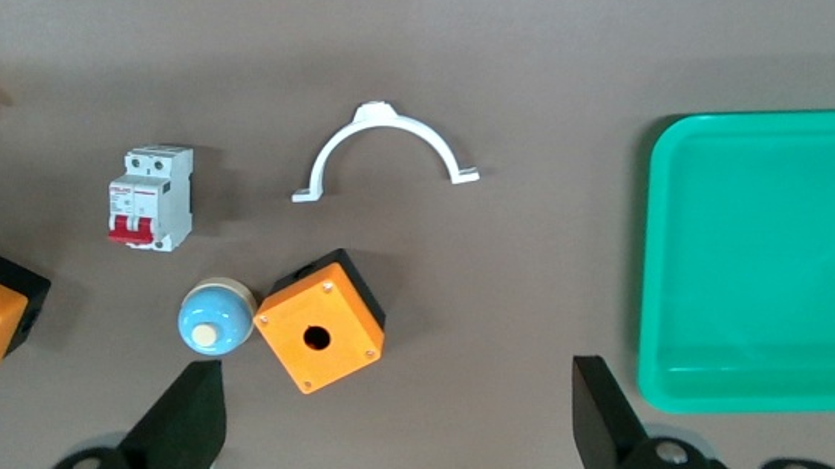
1. Is the width of the circuit breaker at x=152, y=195 greater than 0.043 metres? Reply YES or NO.
YES.
2. Toward which side of the frame must the white curved bracket be moved to get to the circuit breaker? Say left or right.
Left.
3. Down or up: in the picture, where is the circuit breaker compared with the white curved bracket?
Down.
